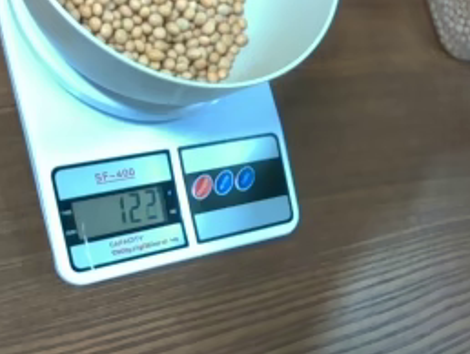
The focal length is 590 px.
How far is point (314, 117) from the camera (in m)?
0.401
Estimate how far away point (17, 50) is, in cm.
30.6
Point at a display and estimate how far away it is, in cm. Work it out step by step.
Position in the image: (121, 212)
Edge pixels: (76, 221), (162, 203)
Size in pixels = √((162 - 76)² + (221 - 203)²) = 88 px
Real size ≈ 4.8 cm
Depth = focal length · real size / size in pixels = 590 · 4.8 / 88 = 32.2 cm
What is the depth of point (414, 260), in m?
0.414
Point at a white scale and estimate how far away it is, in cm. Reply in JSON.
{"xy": [163, 183], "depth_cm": 32.7}
